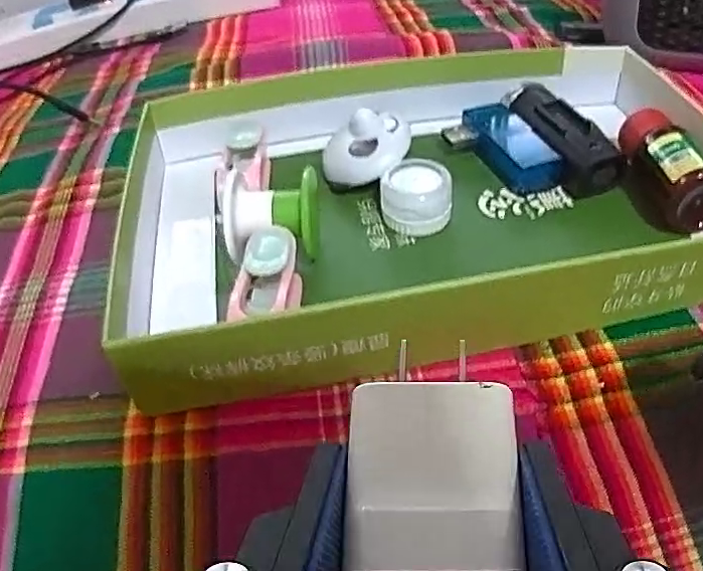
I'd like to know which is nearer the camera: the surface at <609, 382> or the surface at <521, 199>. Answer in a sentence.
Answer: Comparing the surface at <609, 382> and the surface at <521, 199>, the smaller distance from the camera belongs to the surface at <609, 382>.
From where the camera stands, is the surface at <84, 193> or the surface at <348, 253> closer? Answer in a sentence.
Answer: Of the surface at <84, 193> and the surface at <348, 253>, nearest the camera position is the surface at <348, 253>.
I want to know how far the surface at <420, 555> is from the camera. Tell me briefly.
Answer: The surface at <420, 555> is at a depth of 3.9 inches.
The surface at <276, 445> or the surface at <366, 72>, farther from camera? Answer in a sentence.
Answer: Seen from the camera, of the surface at <276, 445> and the surface at <366, 72> the further one is the surface at <366, 72>.
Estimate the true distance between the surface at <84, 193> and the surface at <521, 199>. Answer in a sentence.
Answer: The distance from the surface at <84, 193> to the surface at <521, 199> is 7.9 inches.
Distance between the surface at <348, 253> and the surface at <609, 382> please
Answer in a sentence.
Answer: As the crow flies, the surface at <348, 253> to the surface at <609, 382> is 4.1 inches.
